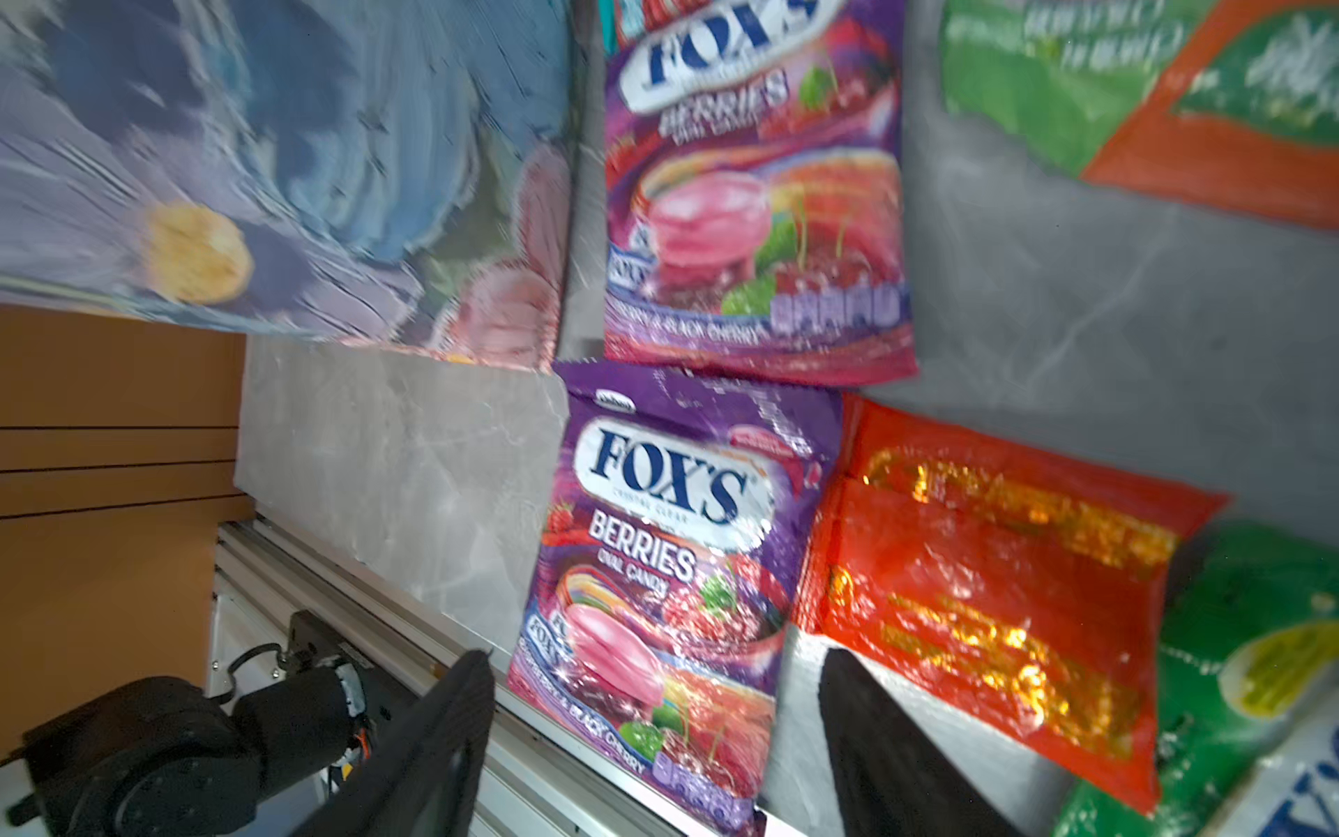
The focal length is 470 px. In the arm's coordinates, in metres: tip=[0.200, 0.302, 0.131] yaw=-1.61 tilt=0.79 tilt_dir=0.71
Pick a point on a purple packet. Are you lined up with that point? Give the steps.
Purple packet: pixel (694, 463)
Spot straight below the gripper: (790, 572)
Error right in the image ≈ -0.036 m
Error up in the image ≈ 0.037 m
Image right, in the arm's axes = (cos(yaw), sin(yaw)) = (cos(-1.61), sin(-1.61)) = (-0.039, -0.999)
Image up, in the arm's axes = (-sin(yaw), cos(yaw)) = (0.999, -0.039)
Move = error right · image right + error up · image up = -0.036 · (-0.039, -0.999) + 0.037 · (0.999, -0.039) = (0.038, 0.035) m
Goal = tip + move = (0.200, 0.302) + (0.038, 0.035) = (0.238, 0.337) m
Length of the move = √(0.038² + 0.035²) = 0.052 m
Lined up (within 0.02 m)? 0.052 ≥ 0.02, so no
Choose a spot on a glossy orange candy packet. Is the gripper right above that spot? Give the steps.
Glossy orange candy packet: pixel (992, 553)
Spot straight below the gripper: (790, 572)
Error right in the image ≈ 0.061 m
Error up in the image ≈ 0.013 m
Image right, in the arm's axes = (cos(yaw), sin(yaw)) = (cos(-1.61), sin(-1.61)) = (-0.039, -0.999)
Image up, in the arm's axes = (-sin(yaw), cos(yaw)) = (0.999, -0.039)
Move = error right · image right + error up · image up = 0.061 · (-0.039, -0.999) + 0.013 · (0.999, -0.039) = (0.011, -0.061) m
Goal = tip + move = (0.200, 0.302) + (0.011, -0.061) = (0.211, 0.241) m
Length of the move = √(0.011² + (-0.061)²) = 0.062 m
Lined up (within 0.02 m)? 0.062 ≥ 0.02, so no
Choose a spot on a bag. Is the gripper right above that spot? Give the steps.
Bag: pixel (755, 97)
Spot straight below the gripper: (790, 572)
Error right in the image ≈ -0.005 m
Error up in the image ≈ 0.165 m
Image right, in the arm's axes = (cos(yaw), sin(yaw)) = (cos(-1.61), sin(-1.61)) = (-0.039, -0.999)
Image up, in the arm's axes = (-sin(yaw), cos(yaw)) = (0.999, -0.039)
Move = error right · image right + error up · image up = -0.005 · (-0.039, -0.999) + 0.165 · (0.999, -0.039) = (0.165, -0.001) m
Goal = tip + move = (0.200, 0.302) + (0.165, -0.001) = (0.365, 0.301) m
Length of the move = √(0.165² + (-0.001)²) = 0.165 m
Lined up (within 0.02 m)? 0.165 ≥ 0.02, so no
